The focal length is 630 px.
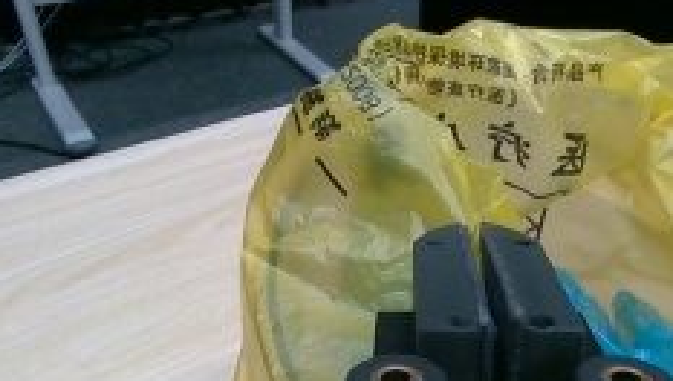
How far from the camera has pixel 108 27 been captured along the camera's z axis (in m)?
2.248

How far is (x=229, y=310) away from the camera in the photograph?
338mm

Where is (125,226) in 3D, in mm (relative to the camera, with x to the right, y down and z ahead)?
(-125, 23, 394)

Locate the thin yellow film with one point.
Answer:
[613, 134]

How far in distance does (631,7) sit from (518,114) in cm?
127.7

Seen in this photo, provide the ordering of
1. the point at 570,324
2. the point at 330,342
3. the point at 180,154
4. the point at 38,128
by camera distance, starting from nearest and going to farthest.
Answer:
the point at 570,324 < the point at 330,342 < the point at 180,154 < the point at 38,128

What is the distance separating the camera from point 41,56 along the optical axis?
1821 millimetres

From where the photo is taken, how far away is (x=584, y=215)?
192 millimetres

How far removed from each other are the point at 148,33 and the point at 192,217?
2018 mm

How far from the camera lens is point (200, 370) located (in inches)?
12.00

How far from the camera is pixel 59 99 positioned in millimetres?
1808

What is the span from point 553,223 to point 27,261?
0.977ft

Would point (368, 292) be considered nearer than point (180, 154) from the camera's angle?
Yes

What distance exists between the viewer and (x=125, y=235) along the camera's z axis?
0.387m

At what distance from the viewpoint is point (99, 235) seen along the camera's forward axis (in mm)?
387

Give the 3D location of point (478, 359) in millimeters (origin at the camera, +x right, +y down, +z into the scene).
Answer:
(18, 21, 76)

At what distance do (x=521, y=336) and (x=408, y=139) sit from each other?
0.229 feet

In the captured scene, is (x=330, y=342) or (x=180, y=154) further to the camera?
(x=180, y=154)
